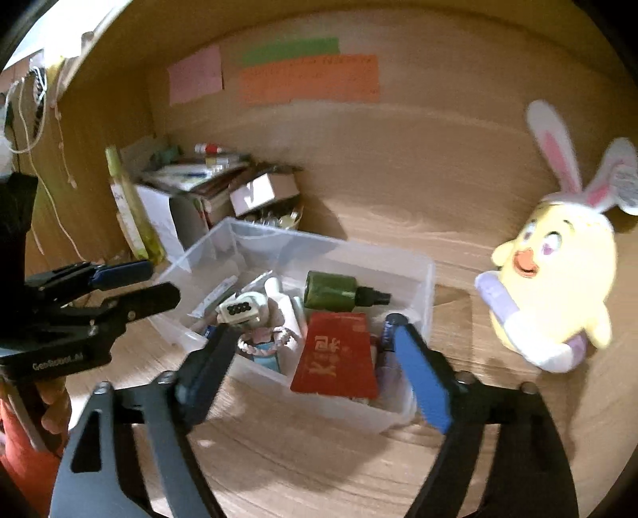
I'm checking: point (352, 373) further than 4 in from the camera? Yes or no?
Yes
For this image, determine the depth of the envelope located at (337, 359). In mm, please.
174 mm
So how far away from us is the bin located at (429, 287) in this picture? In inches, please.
7.9 in
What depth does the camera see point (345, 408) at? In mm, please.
135 mm
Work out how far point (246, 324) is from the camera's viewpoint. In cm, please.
23.9 cm
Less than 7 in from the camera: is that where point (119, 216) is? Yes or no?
No
